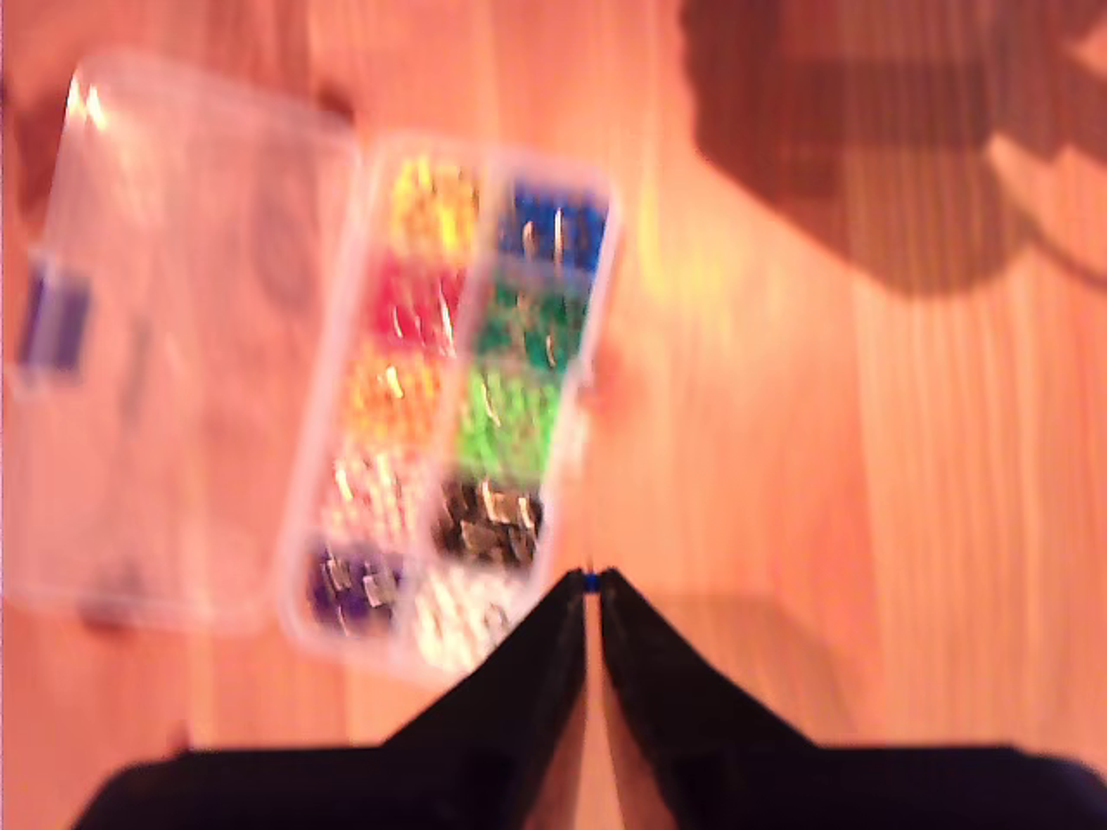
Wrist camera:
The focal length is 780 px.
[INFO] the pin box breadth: 133 mm
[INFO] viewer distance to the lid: 223 mm
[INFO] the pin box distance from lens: 218 mm
